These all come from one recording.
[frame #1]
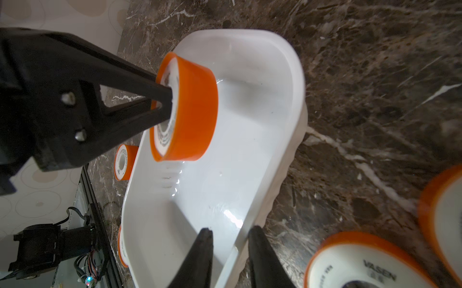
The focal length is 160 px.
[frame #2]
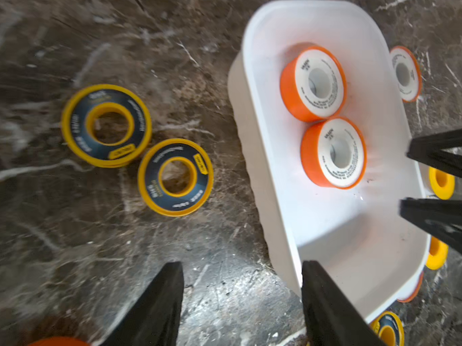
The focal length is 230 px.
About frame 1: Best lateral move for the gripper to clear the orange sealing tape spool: right.
